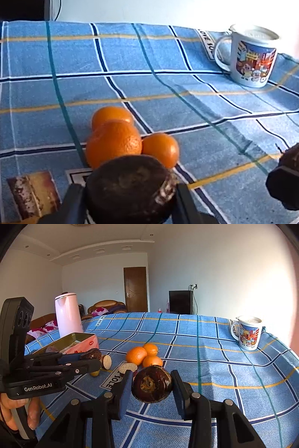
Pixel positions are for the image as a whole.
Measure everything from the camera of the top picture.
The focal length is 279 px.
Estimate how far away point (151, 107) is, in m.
0.338
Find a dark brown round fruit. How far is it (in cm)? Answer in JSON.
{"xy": [129, 199], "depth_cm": 10.3}
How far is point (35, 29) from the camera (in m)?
0.410
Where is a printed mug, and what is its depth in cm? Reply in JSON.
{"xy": [250, 56], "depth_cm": 43.4}
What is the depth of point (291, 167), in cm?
13.6
